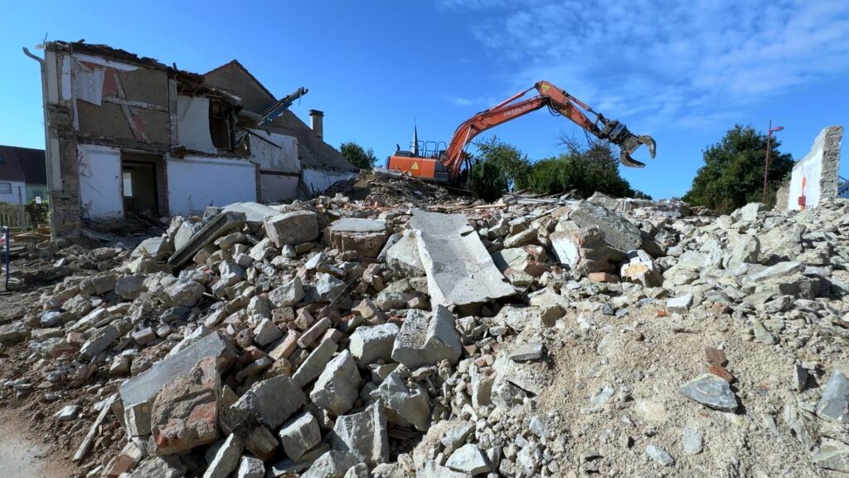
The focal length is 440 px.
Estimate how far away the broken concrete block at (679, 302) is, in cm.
327.5
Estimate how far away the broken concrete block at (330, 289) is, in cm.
428.9
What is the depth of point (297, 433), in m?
2.885
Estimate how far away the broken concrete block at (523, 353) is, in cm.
299.2
